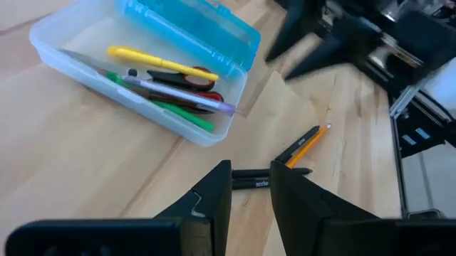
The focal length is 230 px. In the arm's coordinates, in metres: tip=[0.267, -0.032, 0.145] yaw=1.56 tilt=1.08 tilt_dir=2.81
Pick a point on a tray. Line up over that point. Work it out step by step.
Tray: at (78, 75)
Going straight down, the gripper lands at: (158, 235)
Offset right in the picture ≈ -0.116 m
Offset up in the picture ≈ 0.138 m
Picture right, in the arm's axes = (cos(yaw), sin(yaw)) = (cos(1.56), sin(1.56)) = (0.011, 1.000)
Picture up, in the arm's axes = (-sin(yaw), cos(yaw)) = (-1.000, 0.011)
Move = offset right × picture right + offset up × picture up = -0.116 × (0.011, 1.000) + 0.138 × (-1.000, 0.011) = (-0.139, -0.114) m
New position = tip + move = (0.267, -0.032) + (-0.139, -0.114) = (0.128, -0.146) m
Distance to move = √((-0.139)² + (-0.114)²) = 0.180 m
Lined up before moving (within 0.02 m)? 0.180 ≥ 0.02, so no
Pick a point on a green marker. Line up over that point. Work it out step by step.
Green marker: at (174, 110)
Going straight down, the gripper lands at: (158, 235)
Offset right in the picture ≈ -0.012 m (measured parallel to the ground, though from here the point appears right of the landing spot)
Offset up in the picture ≈ 0.132 m
Picture right, in the arm's axes = (cos(yaw), sin(yaw)) = (cos(1.56), sin(1.56)) = (0.011, 1.000)
Picture up, in the arm's axes = (-sin(yaw), cos(yaw)) = (-1.000, 0.011)
Move = offset right × picture right + offset up × picture up = -0.012 × (0.011, 1.000) + 0.132 × (-1.000, 0.011) = (-0.132, -0.011) m
New position = tip + move = (0.267, -0.032) + (-0.132, -0.011) = (0.135, -0.043) m
Distance to move = √((-0.132)² + (-0.011)²) = 0.132 m
Lined up before moving (within 0.02 m)? 0.132 ≥ 0.02, so no
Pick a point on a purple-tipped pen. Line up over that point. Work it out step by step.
Purple-tipped pen: at (187, 96)
Going straight down, the gripper lands at: (158, 235)
Offset right in the picture ≈ -0.006 m (measured parallel to the ground, though from here the point appears right of the landing spot)
Offset up in the picture ≈ 0.144 m
Picture right, in the arm's axes = (cos(yaw), sin(yaw)) = (cos(1.56), sin(1.56)) = (0.011, 1.000)
Picture up, in the arm's axes = (-sin(yaw), cos(yaw)) = (-1.000, 0.011)
Move = offset right × picture right + offset up × picture up = -0.006 × (0.011, 1.000) + 0.144 × (-1.000, 0.011) = (-0.144, -0.004) m
New position = tip + move = (0.267, -0.032) + (-0.144, -0.004) = (0.123, -0.036) m
Distance to move = √((-0.144)² + (-0.004)²) = 0.144 m
Lined up before moving (within 0.02 m)? 0.144 ≥ 0.02, so no
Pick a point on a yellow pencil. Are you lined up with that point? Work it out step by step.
Yellow pencil: at (154, 64)
Going straight down, the gripper lands at: (158, 235)
Offset right in the picture ≈ -0.050 m
Offset up in the picture ≈ 0.184 m
Picture right, in the arm's axes = (cos(yaw), sin(yaw)) = (cos(1.56), sin(1.56)) = (0.011, 1.000)
Picture up, in the arm's axes = (-sin(yaw), cos(yaw)) = (-1.000, 0.011)
Move = offset right × picture right + offset up × picture up = -0.050 × (0.011, 1.000) + 0.184 × (-1.000, 0.011) = (-0.185, -0.048) m
New position = tip + move = (0.267, -0.032) + (-0.185, -0.048) = (0.082, -0.080) m
Distance to move = √((-0.185)² + (-0.048)²) = 0.191 m
Lined up (within 0.02 m)? 0.191 ≥ 0.02, so no
